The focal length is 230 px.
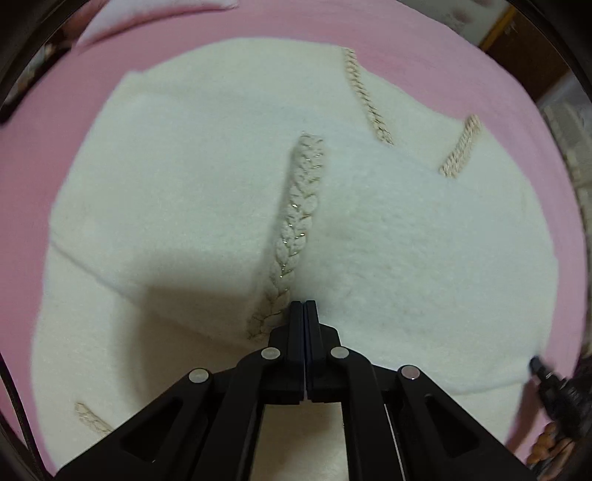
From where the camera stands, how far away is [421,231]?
127 mm

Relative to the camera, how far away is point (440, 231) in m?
0.129

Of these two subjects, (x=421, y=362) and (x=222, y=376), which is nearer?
(x=222, y=376)

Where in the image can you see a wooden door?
[525, 48]

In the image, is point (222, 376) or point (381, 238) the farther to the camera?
point (381, 238)

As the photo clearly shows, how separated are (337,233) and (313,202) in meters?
0.021

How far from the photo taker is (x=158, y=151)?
119mm

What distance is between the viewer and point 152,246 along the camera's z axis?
10.9cm

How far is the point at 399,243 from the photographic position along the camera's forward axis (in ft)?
0.405

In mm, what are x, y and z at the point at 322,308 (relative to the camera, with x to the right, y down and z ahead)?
(14, 29, 114)

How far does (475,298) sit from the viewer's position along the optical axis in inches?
4.84

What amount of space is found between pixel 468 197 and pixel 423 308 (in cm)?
10.4

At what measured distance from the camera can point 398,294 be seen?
0.118m

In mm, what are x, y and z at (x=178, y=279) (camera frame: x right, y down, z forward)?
(-61, 14, 107)

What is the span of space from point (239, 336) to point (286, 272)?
0.040 meters

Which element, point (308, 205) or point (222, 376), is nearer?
point (222, 376)

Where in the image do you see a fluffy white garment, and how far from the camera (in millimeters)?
(407,241), 124 millimeters

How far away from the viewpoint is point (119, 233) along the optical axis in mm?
107

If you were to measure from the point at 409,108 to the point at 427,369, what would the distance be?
0.684 feet
